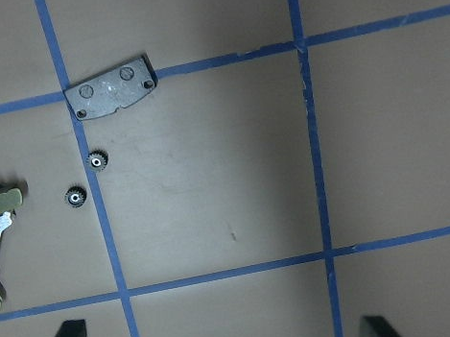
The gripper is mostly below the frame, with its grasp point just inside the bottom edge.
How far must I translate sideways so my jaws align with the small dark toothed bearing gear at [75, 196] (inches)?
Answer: 5.3 to the left
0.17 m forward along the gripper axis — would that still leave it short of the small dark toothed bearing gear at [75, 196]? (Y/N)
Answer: Y
